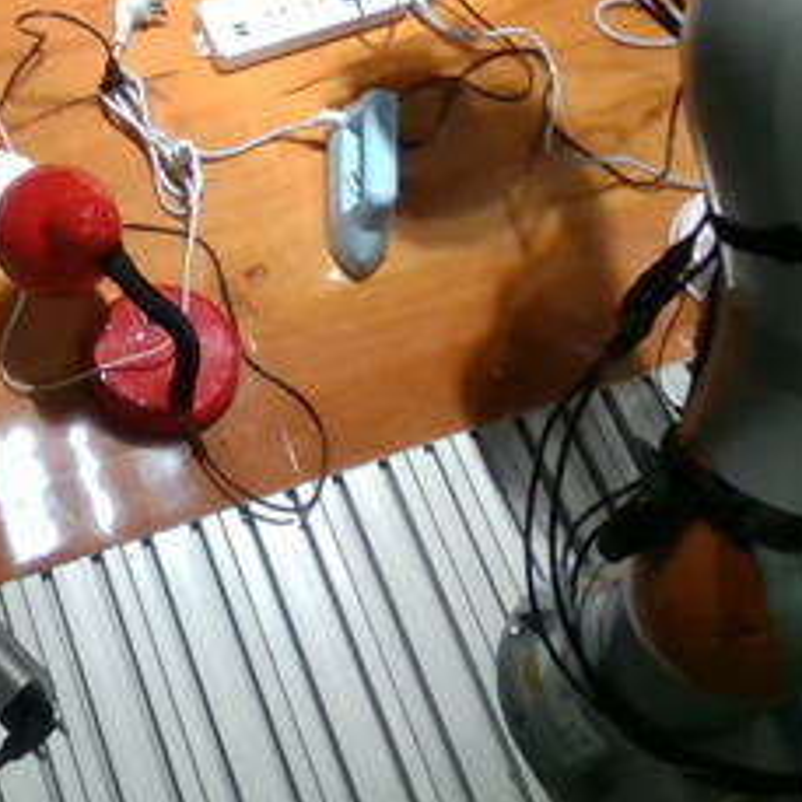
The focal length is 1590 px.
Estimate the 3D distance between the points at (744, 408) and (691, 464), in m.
0.053
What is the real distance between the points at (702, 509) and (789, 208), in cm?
20.8
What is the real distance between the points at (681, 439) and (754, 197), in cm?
19.1
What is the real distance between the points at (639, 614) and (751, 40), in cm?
37.8
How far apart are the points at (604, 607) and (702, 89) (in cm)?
36.2
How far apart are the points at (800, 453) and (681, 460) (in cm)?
7.8
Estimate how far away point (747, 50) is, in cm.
80.2
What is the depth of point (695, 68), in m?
0.837
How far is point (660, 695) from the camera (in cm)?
98.6
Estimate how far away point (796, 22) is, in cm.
78.5
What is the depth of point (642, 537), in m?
0.982
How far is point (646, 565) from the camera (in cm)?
97.5
